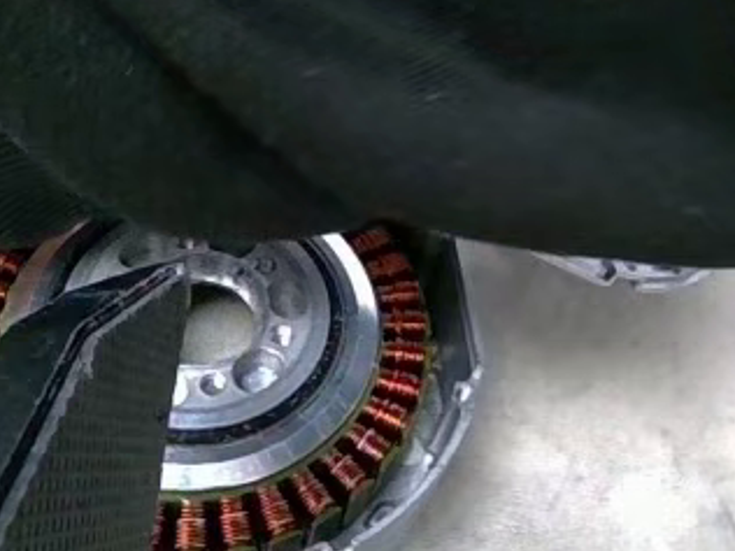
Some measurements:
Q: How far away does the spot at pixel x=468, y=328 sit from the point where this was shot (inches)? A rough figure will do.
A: Roughly 5in
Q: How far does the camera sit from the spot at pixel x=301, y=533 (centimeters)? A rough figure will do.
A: Roughly 11cm
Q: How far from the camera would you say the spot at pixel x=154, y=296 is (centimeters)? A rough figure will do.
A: Roughly 9cm
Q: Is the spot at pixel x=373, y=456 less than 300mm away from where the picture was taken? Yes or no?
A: Yes
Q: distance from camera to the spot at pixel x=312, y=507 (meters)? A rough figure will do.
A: Roughly 0.11m
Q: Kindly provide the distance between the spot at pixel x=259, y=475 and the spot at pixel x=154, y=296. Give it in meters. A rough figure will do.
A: Roughly 0.03m
